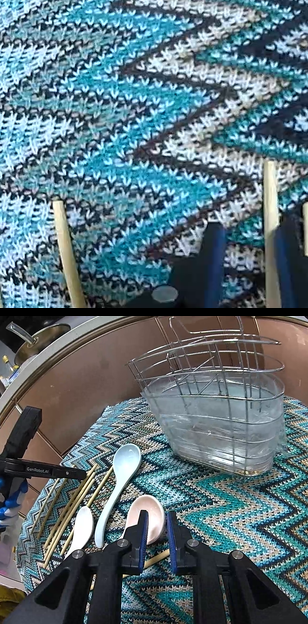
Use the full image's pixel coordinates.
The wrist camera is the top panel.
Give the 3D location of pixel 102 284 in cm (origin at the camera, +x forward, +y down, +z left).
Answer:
(12.8, 5.3, 2.4)

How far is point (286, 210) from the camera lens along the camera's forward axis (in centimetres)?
12.6

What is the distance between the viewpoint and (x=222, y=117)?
137 mm

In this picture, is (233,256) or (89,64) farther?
(89,64)

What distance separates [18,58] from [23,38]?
1.1cm

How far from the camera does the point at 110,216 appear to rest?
133mm

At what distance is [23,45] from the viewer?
0.155m

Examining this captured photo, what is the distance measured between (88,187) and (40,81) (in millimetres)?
56

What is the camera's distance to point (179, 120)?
0.139m

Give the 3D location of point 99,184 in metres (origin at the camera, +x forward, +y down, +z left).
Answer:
(0.136, 0.013, 0.023)

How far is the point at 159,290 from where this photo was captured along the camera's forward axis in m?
0.083

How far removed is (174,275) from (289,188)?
6.6 centimetres

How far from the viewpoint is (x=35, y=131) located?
0.144 metres

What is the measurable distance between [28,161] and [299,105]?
4.93 inches

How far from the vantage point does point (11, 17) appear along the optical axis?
0.526ft

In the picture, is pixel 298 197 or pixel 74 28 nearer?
pixel 298 197
